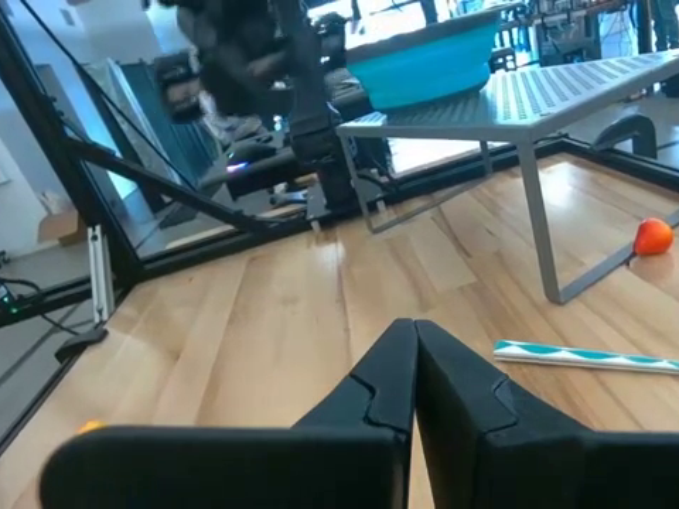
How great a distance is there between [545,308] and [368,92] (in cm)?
30.5

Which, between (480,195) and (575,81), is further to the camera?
(480,195)

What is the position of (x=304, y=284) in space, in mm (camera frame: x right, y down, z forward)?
(-41, 37, 567)

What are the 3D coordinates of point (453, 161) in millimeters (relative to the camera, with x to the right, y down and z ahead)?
(191, -154, 750)

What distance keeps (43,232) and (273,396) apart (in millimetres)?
5887

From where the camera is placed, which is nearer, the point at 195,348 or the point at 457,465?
the point at 457,465

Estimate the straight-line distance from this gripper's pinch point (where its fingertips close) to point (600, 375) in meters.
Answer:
0.248

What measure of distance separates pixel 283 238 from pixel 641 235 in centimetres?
50.8

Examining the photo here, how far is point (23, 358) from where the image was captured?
0.665m

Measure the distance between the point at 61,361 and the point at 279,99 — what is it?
1.452 ft

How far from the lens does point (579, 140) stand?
0.675 meters

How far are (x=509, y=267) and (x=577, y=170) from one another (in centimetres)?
27.4

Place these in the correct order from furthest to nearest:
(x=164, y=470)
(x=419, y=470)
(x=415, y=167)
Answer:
(x=415, y=167), (x=419, y=470), (x=164, y=470)

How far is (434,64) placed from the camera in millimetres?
459

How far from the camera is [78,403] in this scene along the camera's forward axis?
48.1 centimetres

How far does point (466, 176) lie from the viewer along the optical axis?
0.733m

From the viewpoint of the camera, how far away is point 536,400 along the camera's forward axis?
0.064m

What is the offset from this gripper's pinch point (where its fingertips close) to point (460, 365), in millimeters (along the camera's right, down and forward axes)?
(1, 0, -31)

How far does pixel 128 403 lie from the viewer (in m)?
0.450

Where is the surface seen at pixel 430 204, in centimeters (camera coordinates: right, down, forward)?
(13.9, -7.6, 68.2)

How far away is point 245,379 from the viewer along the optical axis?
422 mm

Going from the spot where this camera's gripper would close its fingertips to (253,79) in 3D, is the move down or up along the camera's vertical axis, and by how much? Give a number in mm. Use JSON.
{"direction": "up", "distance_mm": 165}

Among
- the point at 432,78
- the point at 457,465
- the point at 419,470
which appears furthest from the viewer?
the point at 432,78

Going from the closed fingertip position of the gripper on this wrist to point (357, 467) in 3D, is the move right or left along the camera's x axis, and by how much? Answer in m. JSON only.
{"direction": "left", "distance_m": 0.018}

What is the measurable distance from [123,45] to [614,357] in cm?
542.3

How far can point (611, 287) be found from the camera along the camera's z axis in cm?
37.0

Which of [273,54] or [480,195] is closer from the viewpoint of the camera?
[273,54]
